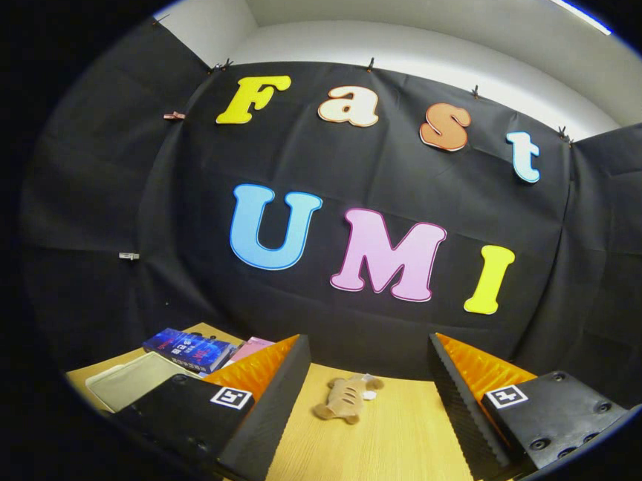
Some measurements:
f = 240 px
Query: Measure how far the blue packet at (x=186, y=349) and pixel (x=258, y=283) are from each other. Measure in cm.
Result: 40.2 cm
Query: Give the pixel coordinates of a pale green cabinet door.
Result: Pale green cabinet door not found
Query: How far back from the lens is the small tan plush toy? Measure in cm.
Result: 50.1 cm
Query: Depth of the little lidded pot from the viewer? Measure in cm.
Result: Can't see any little lidded pot
